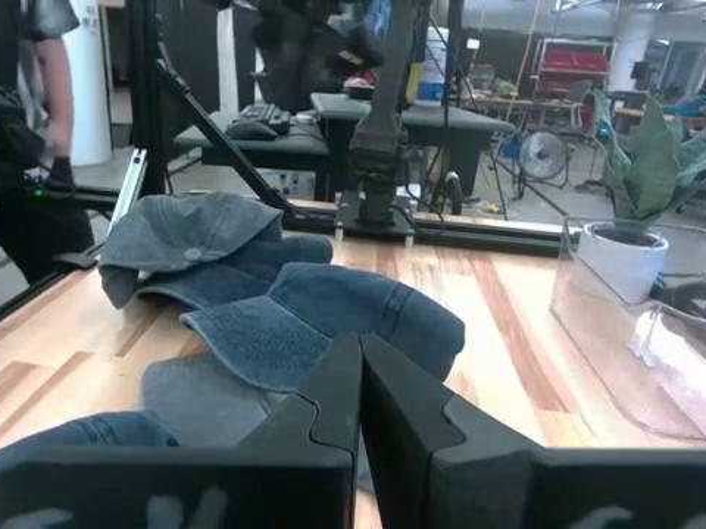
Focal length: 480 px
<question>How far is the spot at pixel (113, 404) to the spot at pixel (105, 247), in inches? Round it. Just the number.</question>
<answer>7</answer>
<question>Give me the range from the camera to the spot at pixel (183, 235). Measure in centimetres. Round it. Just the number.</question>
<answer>50</answer>
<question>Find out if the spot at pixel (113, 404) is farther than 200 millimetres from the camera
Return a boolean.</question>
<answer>true</answer>
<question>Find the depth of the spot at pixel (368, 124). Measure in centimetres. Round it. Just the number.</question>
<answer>70</answer>
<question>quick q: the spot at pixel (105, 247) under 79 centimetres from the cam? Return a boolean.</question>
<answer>true</answer>
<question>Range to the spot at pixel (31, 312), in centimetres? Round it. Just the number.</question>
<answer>46</answer>
